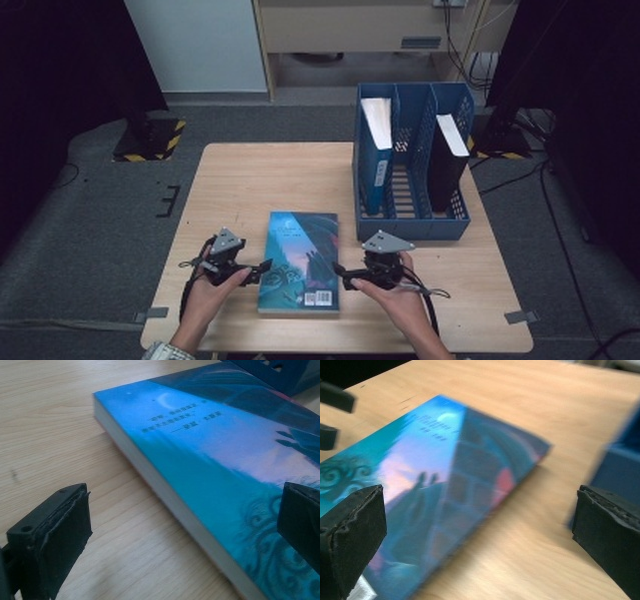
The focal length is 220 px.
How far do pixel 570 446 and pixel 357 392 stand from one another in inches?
15.14

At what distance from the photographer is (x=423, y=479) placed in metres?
0.19

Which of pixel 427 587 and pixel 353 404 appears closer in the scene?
pixel 427 587

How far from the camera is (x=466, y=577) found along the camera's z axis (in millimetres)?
168

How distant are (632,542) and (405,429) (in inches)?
8.95

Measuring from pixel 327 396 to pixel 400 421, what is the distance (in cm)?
9.0

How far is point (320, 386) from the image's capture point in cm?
22.6

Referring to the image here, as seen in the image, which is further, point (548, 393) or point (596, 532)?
point (548, 393)

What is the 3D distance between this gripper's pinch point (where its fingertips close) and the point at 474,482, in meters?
0.07

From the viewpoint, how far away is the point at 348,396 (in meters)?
0.25

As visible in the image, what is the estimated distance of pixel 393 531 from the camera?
156mm

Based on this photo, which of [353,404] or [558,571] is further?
[353,404]

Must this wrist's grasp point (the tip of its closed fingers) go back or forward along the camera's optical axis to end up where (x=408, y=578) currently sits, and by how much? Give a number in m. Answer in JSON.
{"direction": "forward", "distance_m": 0.023}

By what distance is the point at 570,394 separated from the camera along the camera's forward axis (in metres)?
0.35

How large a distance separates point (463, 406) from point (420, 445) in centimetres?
8.2

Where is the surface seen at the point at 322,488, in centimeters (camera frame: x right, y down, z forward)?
(-14.2, 0.8, 18.2)

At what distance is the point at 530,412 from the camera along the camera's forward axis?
31.8cm

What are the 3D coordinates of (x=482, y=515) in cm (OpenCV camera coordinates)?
(0.2, 2.7, 16.9)

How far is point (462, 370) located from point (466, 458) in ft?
0.99

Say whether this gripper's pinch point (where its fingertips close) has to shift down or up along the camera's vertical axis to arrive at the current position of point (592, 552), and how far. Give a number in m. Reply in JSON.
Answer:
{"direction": "down", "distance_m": 0.021}

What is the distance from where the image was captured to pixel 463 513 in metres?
0.17

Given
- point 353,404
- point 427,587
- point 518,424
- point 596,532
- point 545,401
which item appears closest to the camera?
point 596,532

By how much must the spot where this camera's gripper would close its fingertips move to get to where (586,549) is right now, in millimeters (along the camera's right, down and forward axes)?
(43, 21, -24)

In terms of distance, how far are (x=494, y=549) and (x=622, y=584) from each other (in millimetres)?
118

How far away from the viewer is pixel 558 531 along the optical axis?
192 mm

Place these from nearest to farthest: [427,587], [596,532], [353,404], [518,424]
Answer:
[596,532]
[427,587]
[353,404]
[518,424]

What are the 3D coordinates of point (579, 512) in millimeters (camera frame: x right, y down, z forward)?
(40, 13, 91)
